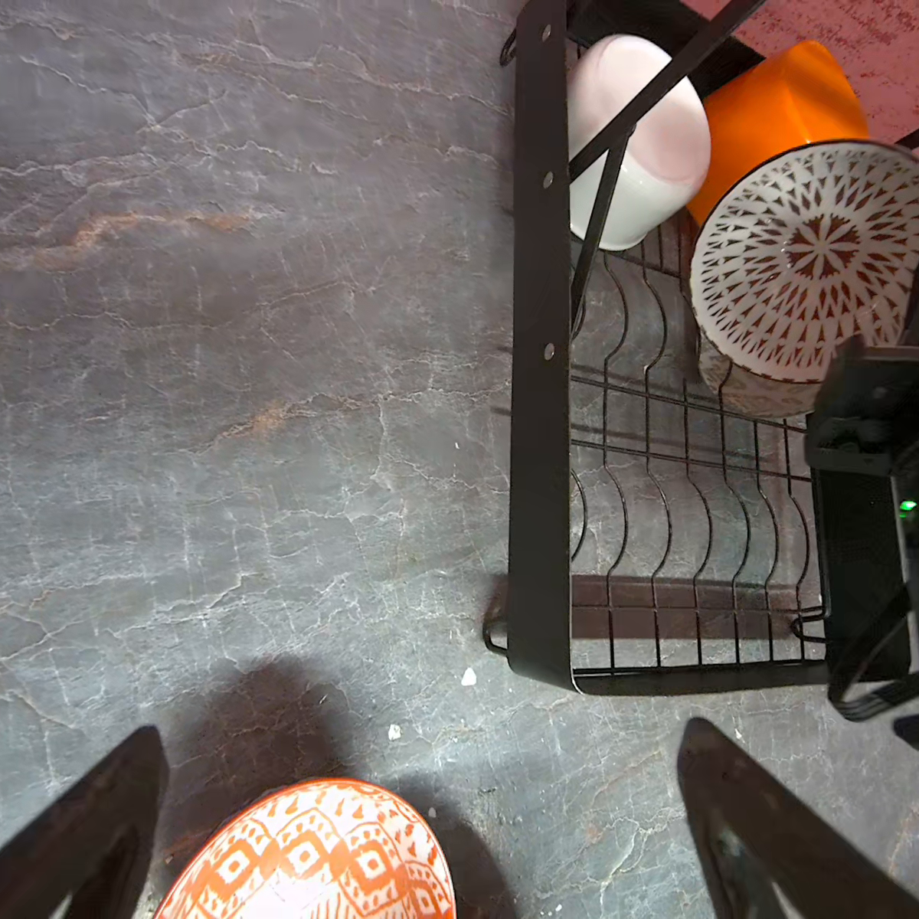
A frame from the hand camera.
> If I pad the canvas so the dish rack at (701, 566) ends up centred, which side needs the extra padding, right or left? Answer in JSON.
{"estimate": "right"}
> Which side of the dish rack at (701, 566) would you tap to send it toward the middle of the picture, right or left? Answer in JSON.
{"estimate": "right"}
